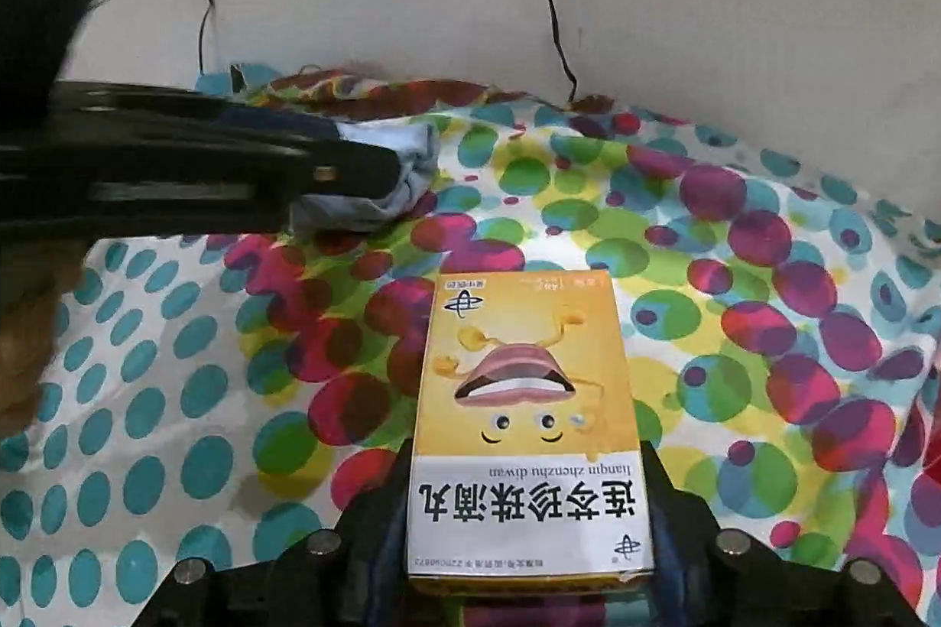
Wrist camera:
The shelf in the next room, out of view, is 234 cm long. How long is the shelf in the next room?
234 cm.

What is the distance between the camera and the polka-dot cloth at (x=144, y=425) (centimetres)? Round it.
The polka-dot cloth at (x=144, y=425) has a depth from the camera of 14cm.

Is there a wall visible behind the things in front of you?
Yes, a plain pale wall is visible at the back.

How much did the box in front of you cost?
I can't tell from the photo.

Width across the yellow medicine box at (x=527, y=425), please. Measure in centimetres. Round it.
The yellow medicine box at (x=527, y=425) is roughly 5cm across.

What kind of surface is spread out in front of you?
It is a white cloth covered with colourful dots and circles.

